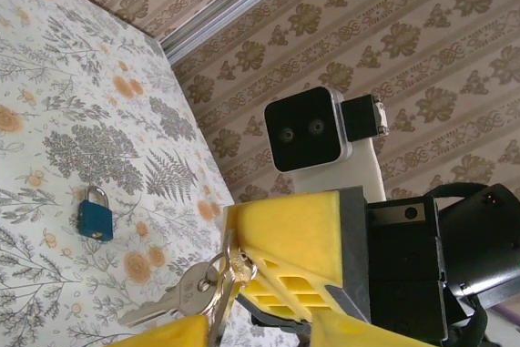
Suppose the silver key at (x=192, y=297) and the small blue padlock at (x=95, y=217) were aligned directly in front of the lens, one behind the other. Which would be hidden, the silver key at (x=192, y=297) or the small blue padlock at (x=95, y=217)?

The small blue padlock.

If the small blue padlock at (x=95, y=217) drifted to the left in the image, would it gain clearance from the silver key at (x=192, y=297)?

Yes.

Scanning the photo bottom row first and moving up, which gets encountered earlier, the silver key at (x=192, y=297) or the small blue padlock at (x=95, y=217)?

The silver key.

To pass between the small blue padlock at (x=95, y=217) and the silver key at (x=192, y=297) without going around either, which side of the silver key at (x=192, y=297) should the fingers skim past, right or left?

Left.

